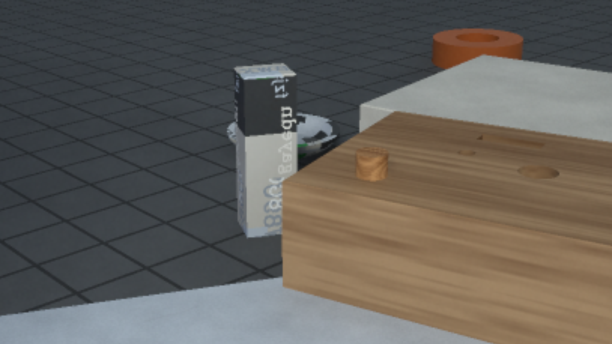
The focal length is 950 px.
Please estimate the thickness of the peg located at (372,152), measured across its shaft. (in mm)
around 13 millimeters
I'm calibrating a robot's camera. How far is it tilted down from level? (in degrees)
around 20°
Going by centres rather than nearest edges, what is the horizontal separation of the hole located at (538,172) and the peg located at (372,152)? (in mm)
around 65 millimeters
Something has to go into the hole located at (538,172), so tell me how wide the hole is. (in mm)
around 15 millimeters
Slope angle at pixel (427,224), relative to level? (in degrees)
around 90°
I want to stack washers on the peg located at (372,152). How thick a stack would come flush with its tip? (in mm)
around 10 millimeters
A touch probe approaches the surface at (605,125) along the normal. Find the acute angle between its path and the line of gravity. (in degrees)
around 0°
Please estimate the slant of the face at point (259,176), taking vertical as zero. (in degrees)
around 0°
